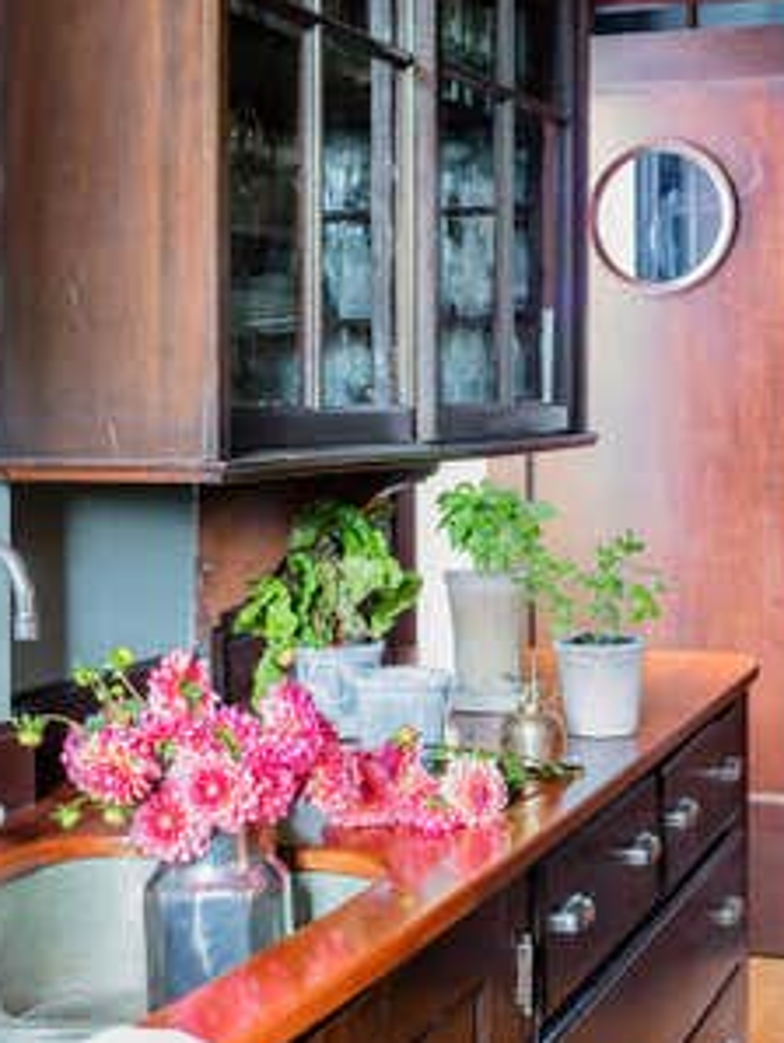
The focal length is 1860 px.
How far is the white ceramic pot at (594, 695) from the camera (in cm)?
258.2
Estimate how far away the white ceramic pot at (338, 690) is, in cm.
236.3
